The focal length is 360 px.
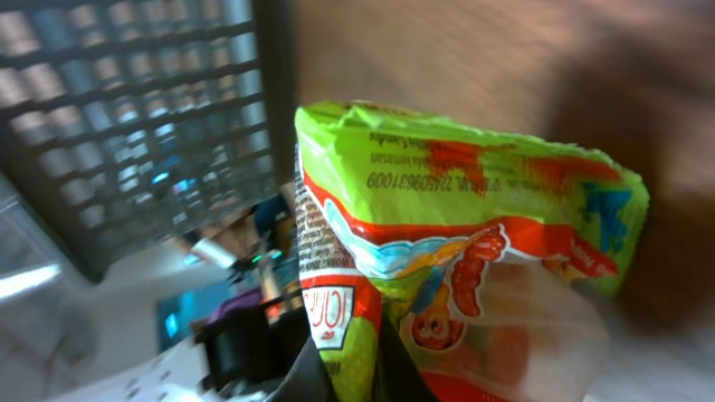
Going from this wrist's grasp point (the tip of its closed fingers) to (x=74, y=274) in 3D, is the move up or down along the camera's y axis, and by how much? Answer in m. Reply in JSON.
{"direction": "down", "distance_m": 0.042}

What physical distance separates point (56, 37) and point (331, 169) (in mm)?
319

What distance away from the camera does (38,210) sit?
33.2cm

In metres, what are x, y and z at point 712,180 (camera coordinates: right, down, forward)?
(0.090, -0.005, 0.090)

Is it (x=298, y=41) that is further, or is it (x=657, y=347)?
(x=298, y=41)

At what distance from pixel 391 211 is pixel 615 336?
11.0cm

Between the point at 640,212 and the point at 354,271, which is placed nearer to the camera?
the point at 354,271

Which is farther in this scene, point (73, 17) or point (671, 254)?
point (73, 17)

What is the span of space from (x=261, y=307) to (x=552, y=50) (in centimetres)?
35.5

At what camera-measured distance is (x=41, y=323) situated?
9.076ft

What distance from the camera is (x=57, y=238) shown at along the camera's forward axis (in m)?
0.343

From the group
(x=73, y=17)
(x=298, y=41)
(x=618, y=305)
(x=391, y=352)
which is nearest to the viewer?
(x=391, y=352)

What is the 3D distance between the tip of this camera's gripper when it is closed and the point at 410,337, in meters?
0.015

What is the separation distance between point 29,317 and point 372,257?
3680mm

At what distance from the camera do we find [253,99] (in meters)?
0.393

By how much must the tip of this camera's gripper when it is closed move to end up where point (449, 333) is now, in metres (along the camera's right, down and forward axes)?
(0.026, 0.001, 0.003)

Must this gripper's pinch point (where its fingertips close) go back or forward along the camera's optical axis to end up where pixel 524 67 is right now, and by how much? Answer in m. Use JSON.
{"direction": "forward", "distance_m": 0.037}

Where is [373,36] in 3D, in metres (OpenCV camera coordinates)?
(0.012, -0.102, 0.226)

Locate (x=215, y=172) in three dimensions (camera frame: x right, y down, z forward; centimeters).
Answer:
(-16.4, -3.2, 42.6)

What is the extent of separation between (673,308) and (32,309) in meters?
3.736

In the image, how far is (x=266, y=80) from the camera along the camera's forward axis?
387 millimetres

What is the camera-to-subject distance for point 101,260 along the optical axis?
1.332 ft

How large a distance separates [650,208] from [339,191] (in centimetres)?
9.6

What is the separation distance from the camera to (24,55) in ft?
0.873

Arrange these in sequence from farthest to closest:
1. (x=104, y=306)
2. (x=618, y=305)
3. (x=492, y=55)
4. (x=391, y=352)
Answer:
(x=104, y=306), (x=492, y=55), (x=618, y=305), (x=391, y=352)

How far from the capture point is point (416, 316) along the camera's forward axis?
96 mm

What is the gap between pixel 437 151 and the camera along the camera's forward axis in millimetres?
78
